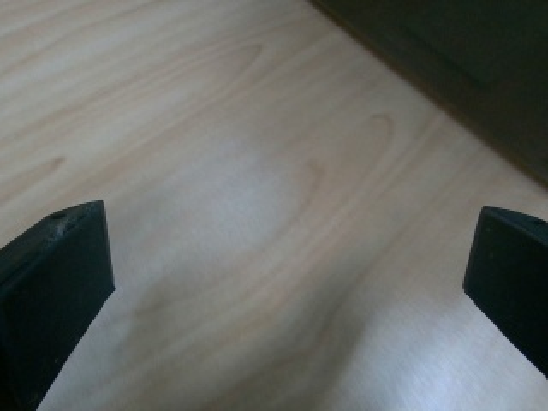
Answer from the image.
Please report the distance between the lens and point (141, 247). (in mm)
The camera is separated from point (141, 247) by 121mm.
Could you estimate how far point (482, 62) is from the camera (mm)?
Point (482, 62) is at a depth of 153mm.
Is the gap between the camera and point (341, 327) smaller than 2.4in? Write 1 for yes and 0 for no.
0
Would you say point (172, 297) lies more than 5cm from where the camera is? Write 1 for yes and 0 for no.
1
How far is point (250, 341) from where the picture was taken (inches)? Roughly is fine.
The estimated depth of point (250, 341) from the camera is 4in.
